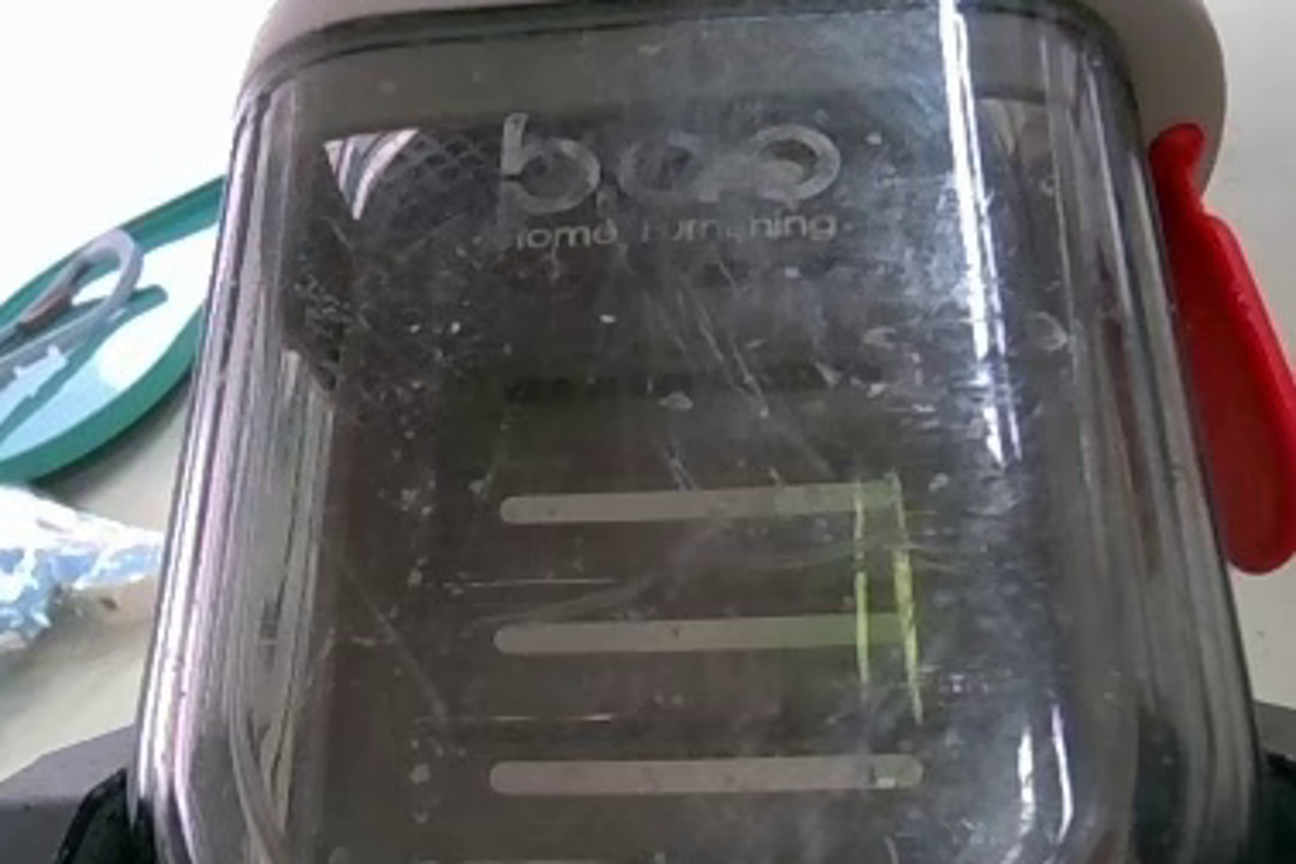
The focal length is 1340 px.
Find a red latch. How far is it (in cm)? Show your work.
Location: (1239, 382)
Opposite edges: (1190, 126), (1284, 562)
Apparent span = √((1284 − 1190)² + (562 − 126)²) = 446 px
True span ≈ 3.1 cm
Distance = focal length × true span / apparent span = 1340 × 3.1 / 446 = 9.3 cm
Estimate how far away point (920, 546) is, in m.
0.075
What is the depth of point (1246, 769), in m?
0.072
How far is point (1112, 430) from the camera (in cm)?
7.7
